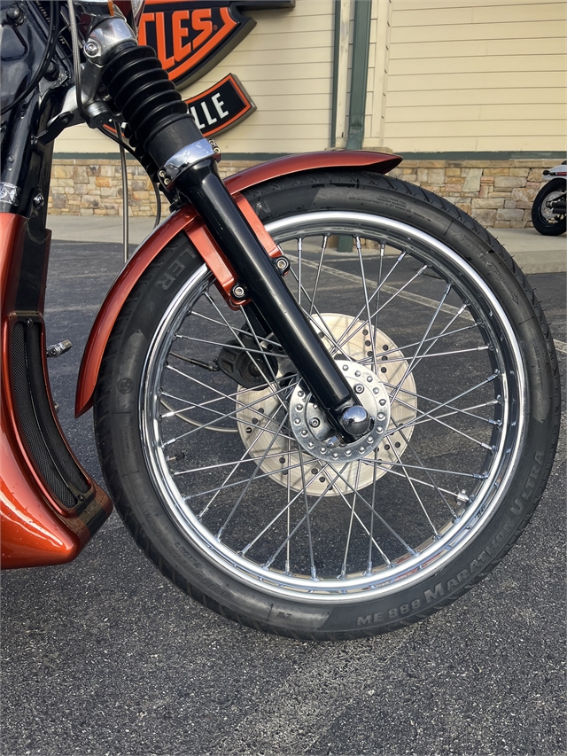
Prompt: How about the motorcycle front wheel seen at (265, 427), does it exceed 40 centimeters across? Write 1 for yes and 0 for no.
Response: 1

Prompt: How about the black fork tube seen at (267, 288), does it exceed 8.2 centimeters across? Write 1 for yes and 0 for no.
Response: 0

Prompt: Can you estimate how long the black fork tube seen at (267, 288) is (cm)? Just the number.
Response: 41.1

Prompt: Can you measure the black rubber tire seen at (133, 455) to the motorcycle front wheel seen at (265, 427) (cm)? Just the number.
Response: 24.2

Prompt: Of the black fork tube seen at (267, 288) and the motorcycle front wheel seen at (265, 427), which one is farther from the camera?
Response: motorcycle front wheel

